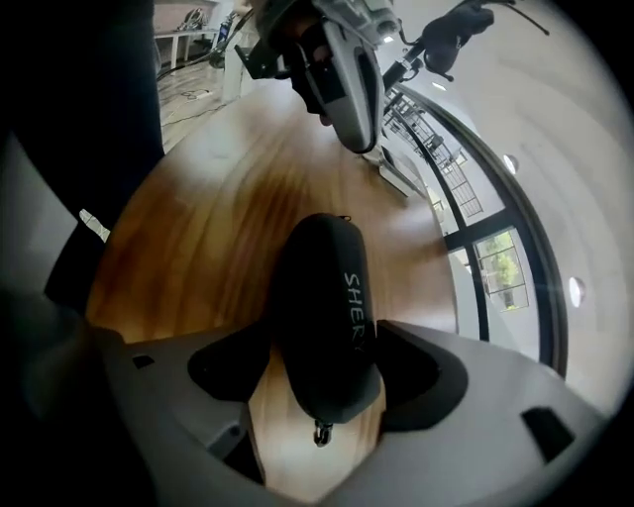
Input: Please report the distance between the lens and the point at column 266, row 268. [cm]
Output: 12.3 cm.
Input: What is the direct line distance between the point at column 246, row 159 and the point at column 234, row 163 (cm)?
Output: 1.6 cm.
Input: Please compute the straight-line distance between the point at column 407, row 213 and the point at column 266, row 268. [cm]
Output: 31.4 cm.
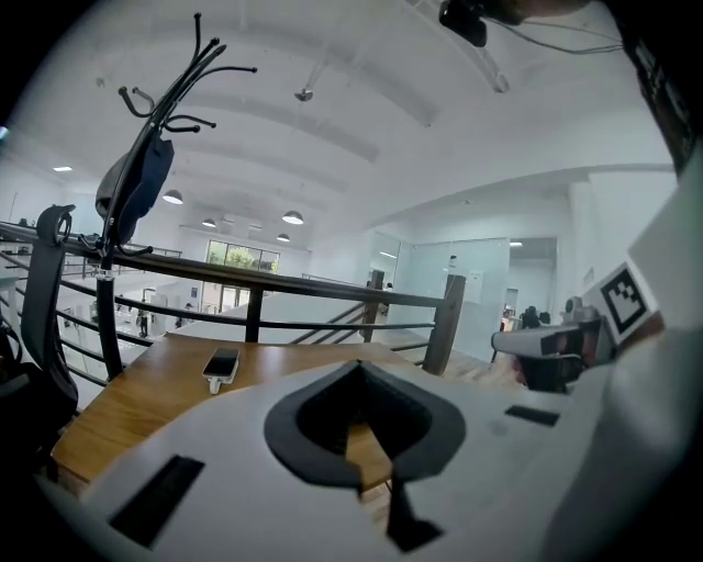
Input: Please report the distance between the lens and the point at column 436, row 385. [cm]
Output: 6.7 cm.
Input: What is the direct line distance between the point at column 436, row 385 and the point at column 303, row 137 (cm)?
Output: 414.8 cm.
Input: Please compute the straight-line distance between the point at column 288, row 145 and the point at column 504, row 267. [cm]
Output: 516.1 cm.
